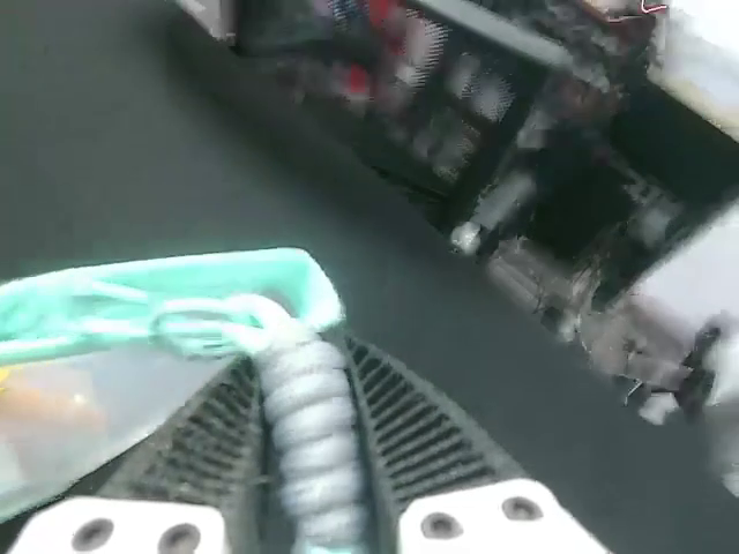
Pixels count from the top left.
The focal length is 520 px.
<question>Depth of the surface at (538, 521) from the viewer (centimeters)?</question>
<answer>7.4 centimeters</answer>
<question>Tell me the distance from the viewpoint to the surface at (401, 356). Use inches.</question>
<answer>15.5 inches</answer>
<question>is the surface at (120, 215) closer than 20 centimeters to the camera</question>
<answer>No</answer>
